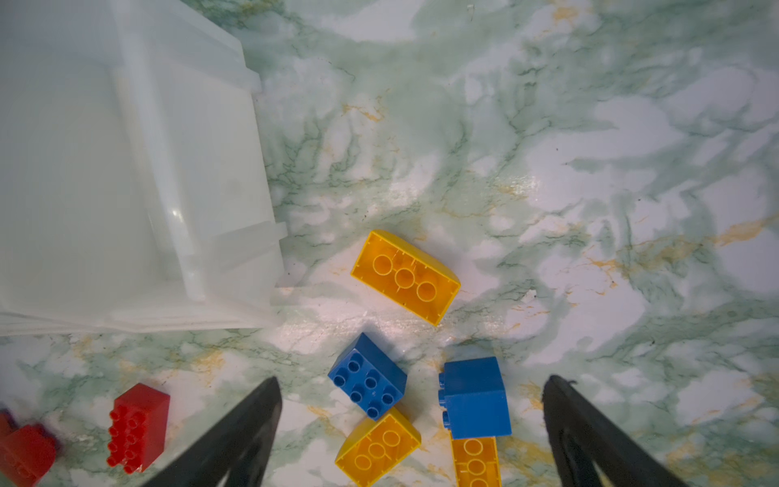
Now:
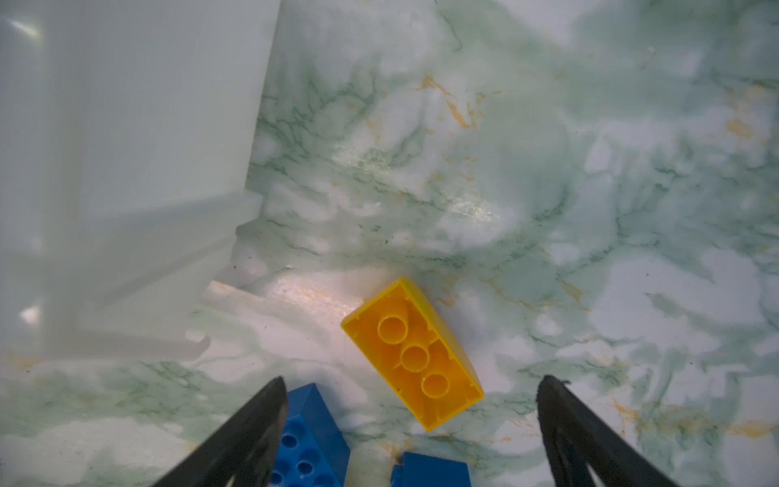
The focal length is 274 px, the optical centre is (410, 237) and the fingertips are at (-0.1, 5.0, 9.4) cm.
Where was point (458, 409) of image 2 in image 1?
[449, 303]
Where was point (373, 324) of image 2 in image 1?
[370, 266]
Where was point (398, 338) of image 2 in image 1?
[388, 269]
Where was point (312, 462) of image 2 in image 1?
[374, 378]
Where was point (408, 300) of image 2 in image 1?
[382, 241]
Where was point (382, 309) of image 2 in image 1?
[370, 253]
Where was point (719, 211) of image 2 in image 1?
[587, 75]
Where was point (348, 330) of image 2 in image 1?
[356, 276]
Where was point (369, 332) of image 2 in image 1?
[370, 272]
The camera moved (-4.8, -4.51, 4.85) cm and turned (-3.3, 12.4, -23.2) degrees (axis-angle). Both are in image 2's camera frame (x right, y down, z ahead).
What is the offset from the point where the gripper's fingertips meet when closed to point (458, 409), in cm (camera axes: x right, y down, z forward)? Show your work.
Match in image 1: (449, 303)
Lens distortion: small
Without the rotation = (449, 303) rotated by (3.3, -12.4, 23.2) degrees = (365, 285)
Disparity in y = 285 - 409 = -124 px
Pixels from centre = 285 - 237 = 48 px
Depth = (focal length * move down - pixels from centre * move ahead) / disparity = (274 * (-4.51) - 48 * 4.85) / (-124) = (-1235.74 - 232.8) / (-124) = -1468.54 / (-124) = 11.8 cm
Right of the camera ≈ 2.0 cm
Down from the camera ≈ 7.0 cm
From the fingertips = (right, down, depth) - fingertips = (2.0, 7.0, 11.8) - (-0.1, 5.0, 9.4) = (2.1, 2.0, 2.4) cm
Between the fingers? no
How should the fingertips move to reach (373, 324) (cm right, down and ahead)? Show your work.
Match in image 1: (370, 266)
Lens distortion: small
Without the rotation = (370, 266) rotated by (3.3, -12.4, 23.2) degrees = (303, 220)
Disparity in y = 220 - 324 = -104 px
Pixels from centre = 220 - 237 = -17 px
Depth = (focal length * move down - pixels from centre * move ahead) / disparity = (274 * (-4.51) - (-17) * 4.85) / (-104) = (-1235.74 - (-82.45)) / (-104) = -1153.29 / (-104) = 11.1 cm
Right of the camera ≈ -1.5 cm
Down from the camera ≈ 3.3 cm
From the fingertips = (right, down, depth) - fingertips = (-1.5, 3.3, 11.1) - (-0.1, 5.0, 9.4) = (-1.4, -1.7, 1.7) cm
Between the fingers? no
